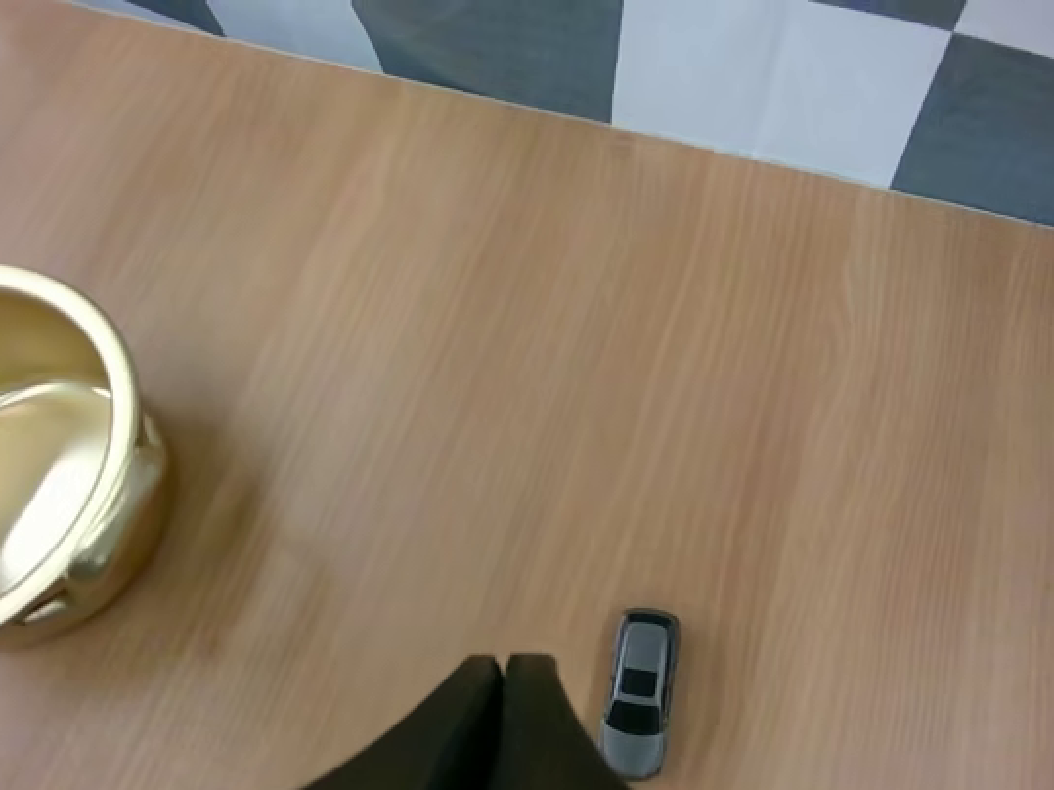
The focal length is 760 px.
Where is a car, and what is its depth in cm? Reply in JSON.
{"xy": [630, 742], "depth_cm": 29.7}
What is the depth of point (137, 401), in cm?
29.3
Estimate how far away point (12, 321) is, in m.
0.329
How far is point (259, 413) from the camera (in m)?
0.364
